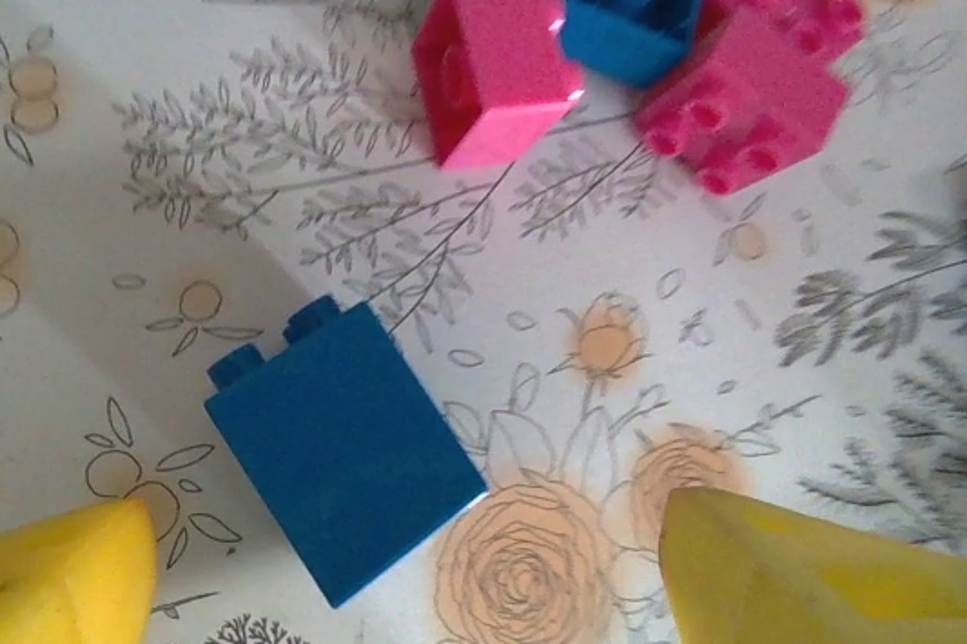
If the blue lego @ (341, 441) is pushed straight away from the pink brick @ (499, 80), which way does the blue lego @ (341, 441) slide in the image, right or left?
Left
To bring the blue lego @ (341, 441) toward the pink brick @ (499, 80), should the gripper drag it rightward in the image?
Yes
